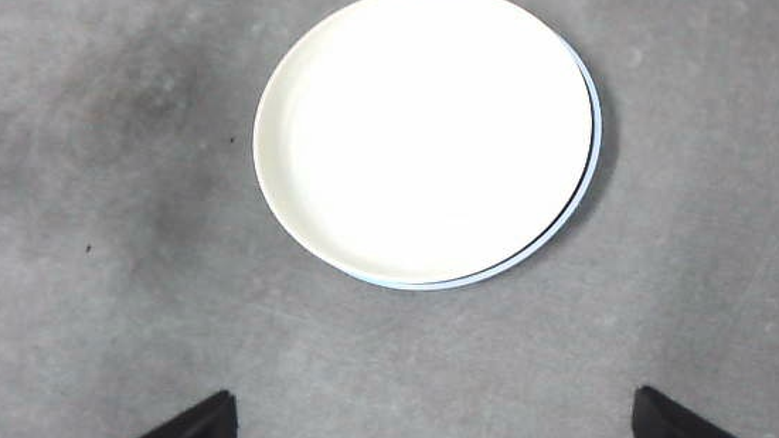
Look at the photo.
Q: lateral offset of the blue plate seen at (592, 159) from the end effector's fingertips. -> 9.0 centimetres right or so.
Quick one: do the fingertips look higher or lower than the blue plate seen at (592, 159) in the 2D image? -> The fingertips are lower in the 2D image.
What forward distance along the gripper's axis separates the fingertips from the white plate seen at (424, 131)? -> 31.4 centimetres more.
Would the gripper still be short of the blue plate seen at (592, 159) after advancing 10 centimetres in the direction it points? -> yes
